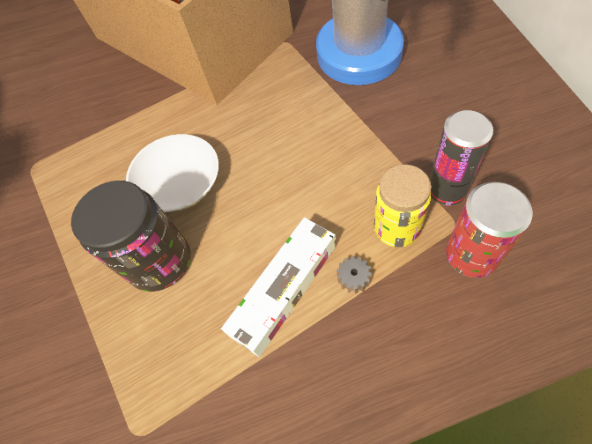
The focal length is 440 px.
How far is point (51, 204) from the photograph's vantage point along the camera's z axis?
0.654 metres

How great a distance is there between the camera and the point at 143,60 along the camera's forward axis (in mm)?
762

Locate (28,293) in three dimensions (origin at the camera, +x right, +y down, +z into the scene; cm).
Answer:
(-34.6, 9.3, 59.1)

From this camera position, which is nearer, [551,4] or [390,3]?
[551,4]

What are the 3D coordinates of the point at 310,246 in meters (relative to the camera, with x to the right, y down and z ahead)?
(0.018, 0.030, 0.532)

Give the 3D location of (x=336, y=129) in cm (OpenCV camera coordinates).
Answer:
(6.2, -13.9, 65.8)

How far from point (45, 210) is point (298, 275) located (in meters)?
0.393

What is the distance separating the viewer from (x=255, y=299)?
0.509 metres

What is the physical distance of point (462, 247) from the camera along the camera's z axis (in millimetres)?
483

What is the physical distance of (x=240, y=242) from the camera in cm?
58.8

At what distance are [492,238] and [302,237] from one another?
220mm

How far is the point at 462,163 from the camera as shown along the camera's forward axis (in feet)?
1.597

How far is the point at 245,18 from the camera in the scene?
0.660 meters

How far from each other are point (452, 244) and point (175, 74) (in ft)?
1.669

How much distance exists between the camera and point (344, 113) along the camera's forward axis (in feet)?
2.204

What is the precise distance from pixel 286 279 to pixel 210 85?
1.114 feet

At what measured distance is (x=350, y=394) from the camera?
0.482m

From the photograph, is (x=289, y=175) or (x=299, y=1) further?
(x=299, y=1)

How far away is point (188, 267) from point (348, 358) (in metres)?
0.237

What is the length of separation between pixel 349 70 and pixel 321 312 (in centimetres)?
37.5
